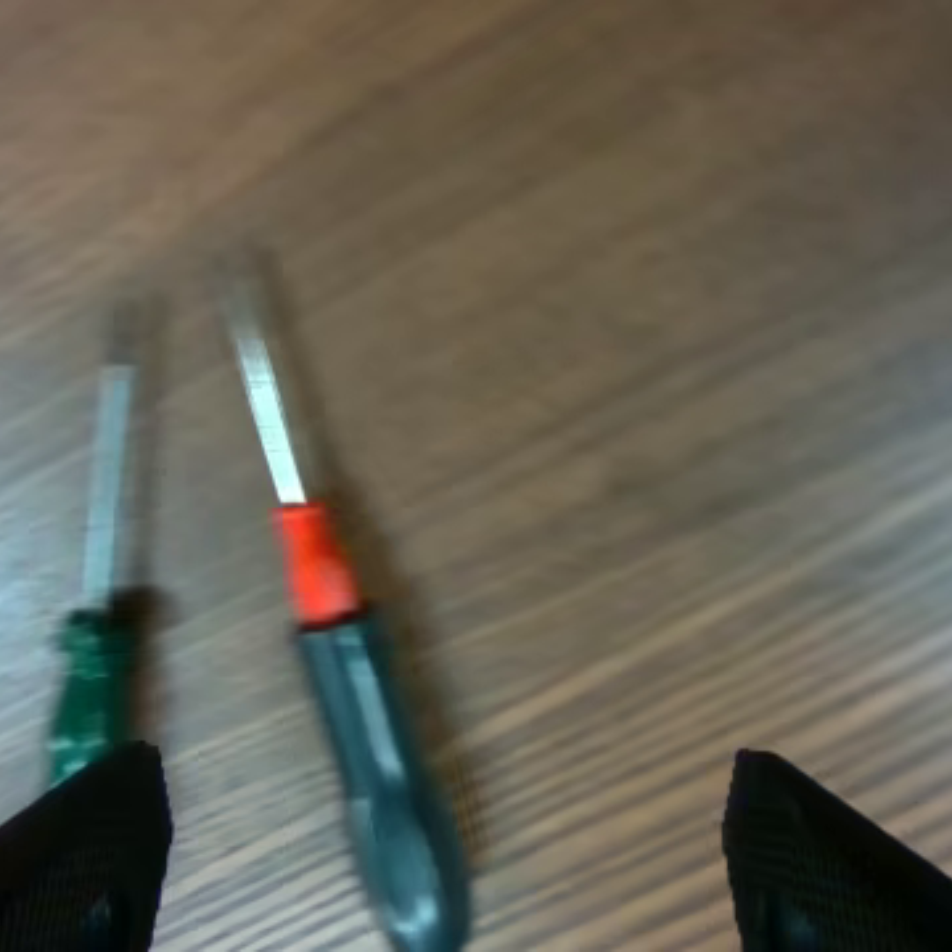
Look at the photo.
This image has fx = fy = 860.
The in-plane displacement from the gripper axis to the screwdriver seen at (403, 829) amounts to 1 cm to the left and 6 cm down.
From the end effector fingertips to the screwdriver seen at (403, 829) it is 8 cm.
